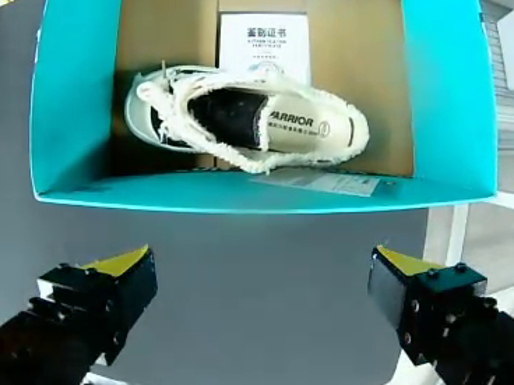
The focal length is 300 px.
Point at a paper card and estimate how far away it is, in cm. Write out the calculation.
Location: (256, 41)
Edges: (220, 45), (309, 49)
Apparent size = √((309 - 220)² + (49 - 45)²) = 89 px
Physical size ≈ 11.0 cm
Depth = focal length × physical size / apparent size = 300 × 11.0 / 89 = 37.1 cm
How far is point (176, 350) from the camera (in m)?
0.351
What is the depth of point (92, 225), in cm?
34.7
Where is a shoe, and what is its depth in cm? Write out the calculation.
Location: (261, 122)
Edges: (244, 170), (249, 72)
Apparent size = √((249 - 244)² + (170 - 72)²) = 98 px
Physical size ≈ 8.2 cm
Depth = focal length × physical size / apparent size = 300 × 8.2 / 98 = 25.1 cm
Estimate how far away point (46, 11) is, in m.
0.188
